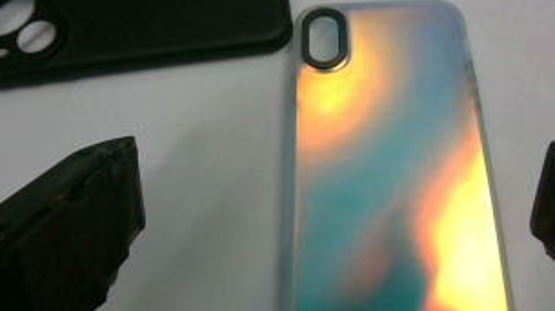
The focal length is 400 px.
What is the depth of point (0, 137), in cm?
17.0
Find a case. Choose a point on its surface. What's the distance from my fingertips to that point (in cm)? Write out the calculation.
Where the fingertips would meet: at (333, 165), depth ≈ 11.4 cm
Case: at (397, 193), depth ≈ 14.7 cm
Forward = object depth - fingertip depth = 14.7 - 11.4 = 3.3 cm
Right of the fingertips ≈ 2.7 cm
Down from the fingertips ≈ 1.3 cm
Straight-line distance = √(forward² + right² + down²) = √(3.3² + 2.7² + 1.3²) = 4.5 cm
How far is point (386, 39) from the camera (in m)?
0.169
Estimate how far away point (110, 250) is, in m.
0.075
